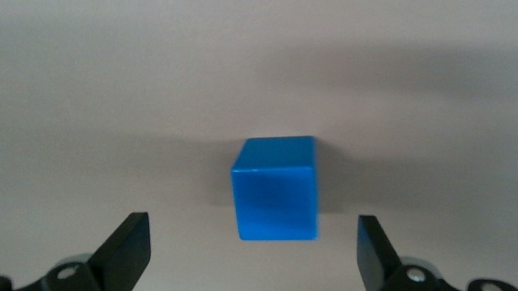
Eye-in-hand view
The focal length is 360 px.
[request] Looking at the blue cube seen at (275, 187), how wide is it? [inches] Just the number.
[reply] 2.0
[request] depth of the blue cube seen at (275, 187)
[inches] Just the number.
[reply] 8.2
